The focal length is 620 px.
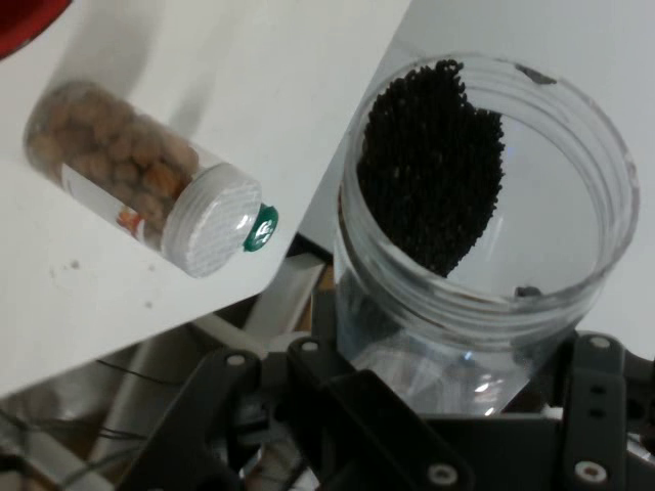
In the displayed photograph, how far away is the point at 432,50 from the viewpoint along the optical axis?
32.29 inches

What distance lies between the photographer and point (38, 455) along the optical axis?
79.0 centimetres

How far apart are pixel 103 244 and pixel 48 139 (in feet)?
0.450

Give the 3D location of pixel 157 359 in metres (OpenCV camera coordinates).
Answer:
(-0.388, 0.261, 1.408)

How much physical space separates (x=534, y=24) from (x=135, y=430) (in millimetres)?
1279

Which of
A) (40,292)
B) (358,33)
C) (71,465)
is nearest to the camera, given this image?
(40,292)

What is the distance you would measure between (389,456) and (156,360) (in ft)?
4.573

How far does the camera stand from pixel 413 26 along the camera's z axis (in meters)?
0.819

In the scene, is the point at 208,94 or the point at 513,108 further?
the point at 208,94

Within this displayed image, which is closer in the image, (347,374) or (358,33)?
(347,374)

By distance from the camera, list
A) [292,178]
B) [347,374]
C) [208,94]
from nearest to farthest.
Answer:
1. [347,374]
2. [208,94]
3. [292,178]

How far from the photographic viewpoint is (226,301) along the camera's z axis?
2.428ft

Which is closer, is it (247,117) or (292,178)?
(247,117)

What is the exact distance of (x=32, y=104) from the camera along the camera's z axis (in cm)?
34.3

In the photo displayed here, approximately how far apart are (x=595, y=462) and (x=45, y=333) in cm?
44.4

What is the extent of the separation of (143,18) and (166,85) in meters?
0.057

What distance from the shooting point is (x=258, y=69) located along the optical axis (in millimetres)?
524

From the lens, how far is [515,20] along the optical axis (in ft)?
2.493

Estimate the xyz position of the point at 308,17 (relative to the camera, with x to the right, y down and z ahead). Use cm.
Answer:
(-1.8, -20.1, 55.2)

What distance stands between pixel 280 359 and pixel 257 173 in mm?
493

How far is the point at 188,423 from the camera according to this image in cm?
11.4

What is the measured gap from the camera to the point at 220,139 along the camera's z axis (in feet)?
1.750

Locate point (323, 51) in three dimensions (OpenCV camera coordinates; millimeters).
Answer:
(-4, -191, 612)
